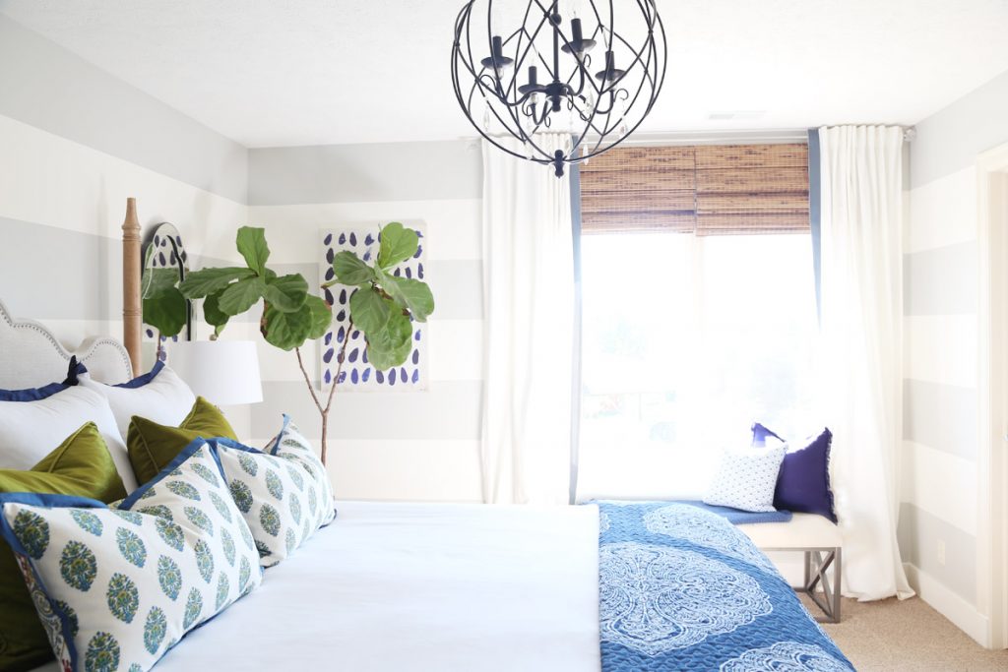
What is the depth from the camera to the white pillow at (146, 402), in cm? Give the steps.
Edges: (78, 375), (196, 398)
Real size parallel to the image plane ≈ 39.2 cm
Size in pixels = √((196 − 78)² + (398 − 375)²) = 120 px
Focal length ≈ 720 px
Distance from the camera = focal length × real size ÷ size in pixels = 720 × 39.2 ÷ 120 = 235.2 cm
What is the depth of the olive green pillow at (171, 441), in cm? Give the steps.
Edges: (128, 458), (223, 413)
Real size parallel to the image plane ≈ 28.8 cm
Size in pixels = √((223 − 128)² + (458 − 413)²) = 105 px
Distance from the camera = focal length × real size ÷ size in pixels = 720 × 28.8 ÷ 105 = 197.5 cm
